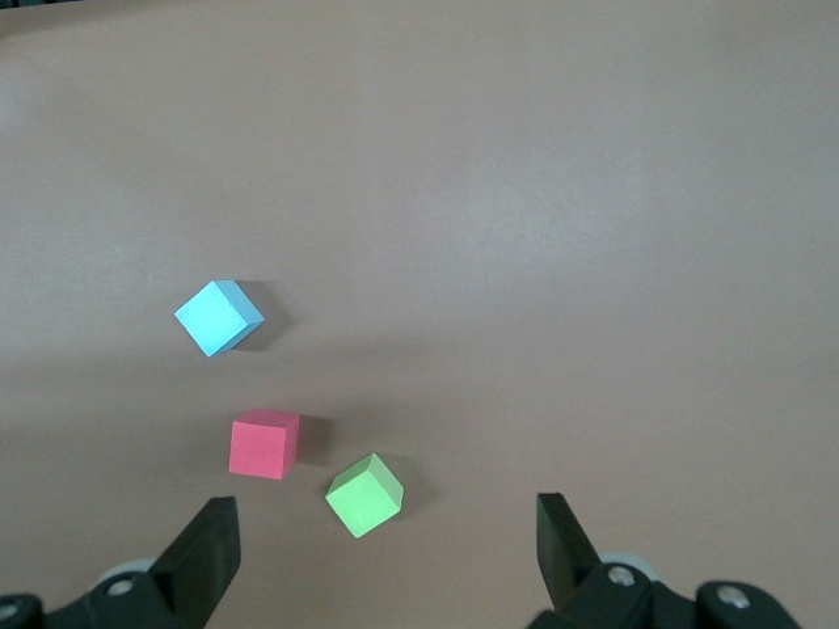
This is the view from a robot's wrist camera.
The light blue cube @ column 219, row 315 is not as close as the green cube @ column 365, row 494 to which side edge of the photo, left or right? Right
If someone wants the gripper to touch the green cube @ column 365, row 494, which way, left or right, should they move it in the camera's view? Left
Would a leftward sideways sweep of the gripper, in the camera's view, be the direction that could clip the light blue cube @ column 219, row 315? Yes
